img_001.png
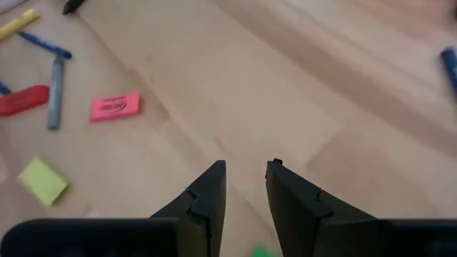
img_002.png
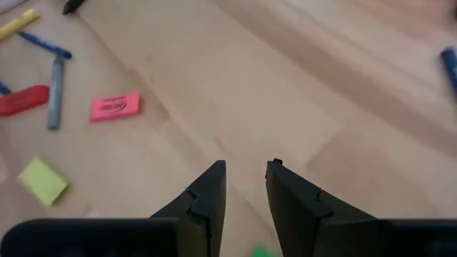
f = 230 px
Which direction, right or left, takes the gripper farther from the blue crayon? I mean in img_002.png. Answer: right
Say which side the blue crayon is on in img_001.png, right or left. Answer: left
